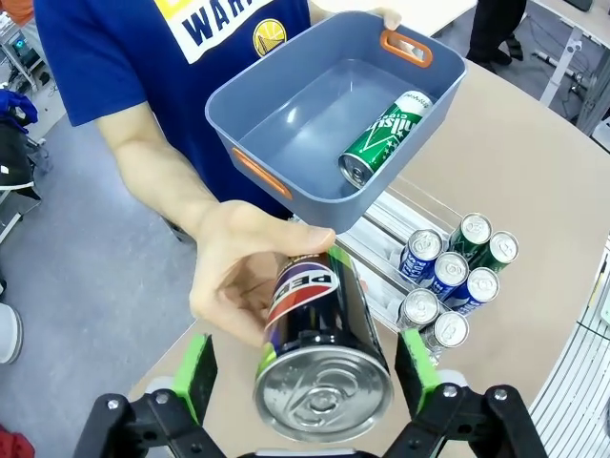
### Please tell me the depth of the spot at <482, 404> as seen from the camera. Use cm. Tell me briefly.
Somewhere near 9.0 centimeters.

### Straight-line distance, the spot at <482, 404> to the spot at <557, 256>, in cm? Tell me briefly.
The distance is about 67.6 centimeters.

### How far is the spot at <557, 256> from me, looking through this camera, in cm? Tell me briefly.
Around 58.0 centimeters.

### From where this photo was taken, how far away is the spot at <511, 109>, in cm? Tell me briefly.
The spot at <511, 109> sits about 73.1 centimeters away.

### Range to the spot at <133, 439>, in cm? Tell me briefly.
Somewhere near 8.2 centimeters.

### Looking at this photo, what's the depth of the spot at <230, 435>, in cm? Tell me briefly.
53.0 centimeters, roughly.

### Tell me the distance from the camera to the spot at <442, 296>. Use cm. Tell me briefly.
It's about 50.3 centimeters away.

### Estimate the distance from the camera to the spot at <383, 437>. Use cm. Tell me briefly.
I'd say 50.1 centimeters.

